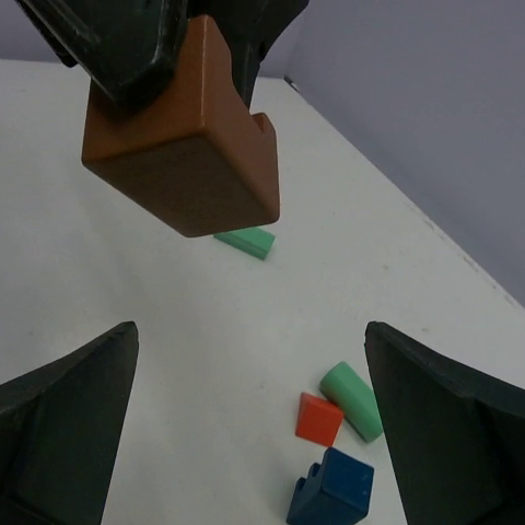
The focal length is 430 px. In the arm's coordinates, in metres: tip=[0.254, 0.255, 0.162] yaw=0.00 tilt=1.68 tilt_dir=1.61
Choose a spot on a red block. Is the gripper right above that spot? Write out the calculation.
Red block: at (318, 419)
Going straight down, the gripper lands at: (164, 494)
Error right in the image ≈ 0.102 m
Error up in the image ≈ 0.060 m
Image right, in the arm's axes = (cos(yaw), sin(yaw)) = (cos(0.00), sin(0.00)) = (1.000, 0.000)
Image up, in the arm's axes = (-sin(yaw), cos(yaw)) = (0.000, 1.000)
Move = error right × image right + error up × image up = 0.102 × (1.000, 0.000) + 0.060 × (0.000, 1.000) = (0.102, 0.060) m
Target = tip + move = (0.254, 0.255) + (0.102, 0.060) = (0.356, 0.315) m
Length of the move = √(0.102² + 0.060²) = 0.118 m
Lined up (within 0.02 m)? 0.118 ≥ 0.02, so no
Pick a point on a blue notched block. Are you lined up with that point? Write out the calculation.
Blue notched block: at (333, 489)
Going straight down, the gripper lands at: (164, 494)
Error right in the image ≈ 0.085 m
Error up in the image ≈ -0.006 m
Image right, in the arm's axes = (cos(yaw), sin(yaw)) = (cos(0.00), sin(0.00)) = (1.000, 0.000)
Image up, in the arm's axes = (-sin(yaw), cos(yaw)) = (0.000, 1.000)
Move = error right × image right + error up × image up = 0.085 × (1.000, 0.000) + (-0.006) × (0.000, 1.000) = (0.085, -0.006) m
Target = tip + move = (0.254, 0.255) + (0.085, -0.006) = (0.339, 0.249) m
Length of the move = √(0.085² + (-0.006)²) = 0.085 m
Lined up (within 0.02 m)? 0.085 ≥ 0.02, so no
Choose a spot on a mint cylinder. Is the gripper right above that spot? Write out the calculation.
Mint cylinder: at (351, 399)
Going straight down, the gripper lands at: (164, 494)
Error right in the image ≈ 0.127 m
Error up in the image ≈ 0.075 m
Image right, in the arm's axes = (cos(yaw), sin(yaw)) = (cos(0.00), sin(0.00)) = (1.000, 0.000)
Image up, in the arm's axes = (-sin(yaw), cos(yaw)) = (0.000, 1.000)
Move = error right × image right + error up × image up = 0.127 × (1.000, 0.000) + 0.075 × (0.000, 1.000) = (0.127, 0.075) m
Target = tip + move = (0.254, 0.255) + (0.127, 0.075) = (0.381, 0.330) m
Length of the move = √(0.127² + 0.075²) = 0.147 m
Lined up (within 0.02 m)? 0.147 ≥ 0.02, so no
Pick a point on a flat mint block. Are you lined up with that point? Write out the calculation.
Flat mint block: at (245, 241)
Going straight down, the gripper lands at: (164, 494)
Error right in the image ≈ 0.038 m
Error up in the image ≈ 0.236 m
Image right, in the arm's axes = (cos(yaw), sin(yaw)) = (cos(0.00), sin(0.00)) = (1.000, 0.000)
Image up, in the arm's axes = (-sin(yaw), cos(yaw)) = (0.000, 1.000)
Move = error right × image right + error up × image up = 0.038 × (1.000, 0.000) + 0.236 × (0.000, 1.000) = (0.038, 0.236) m
Target = tip + move = (0.254, 0.255) + (0.038, 0.236) = (0.292, 0.491) m
Length of the move = √(0.038² + 0.236²) = 0.239 m
Lined up (within 0.02 m)? 0.239 ≥ 0.02, so no
